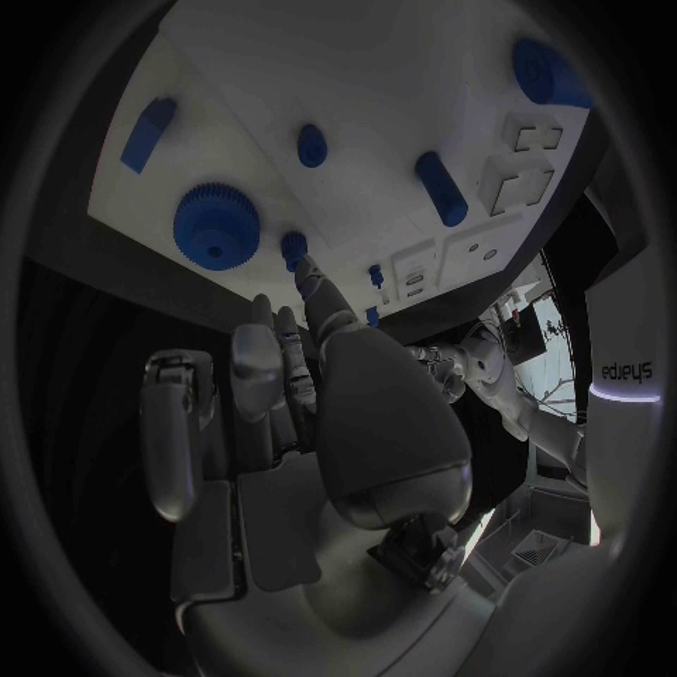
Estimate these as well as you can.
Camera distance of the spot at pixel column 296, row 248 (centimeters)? 13.3cm
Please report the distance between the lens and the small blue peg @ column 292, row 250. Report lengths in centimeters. 13.3cm
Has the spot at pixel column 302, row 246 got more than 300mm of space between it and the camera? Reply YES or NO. NO
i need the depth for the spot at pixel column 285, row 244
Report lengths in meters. 0.135m
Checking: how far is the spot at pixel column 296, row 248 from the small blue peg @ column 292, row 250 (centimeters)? 0.3cm
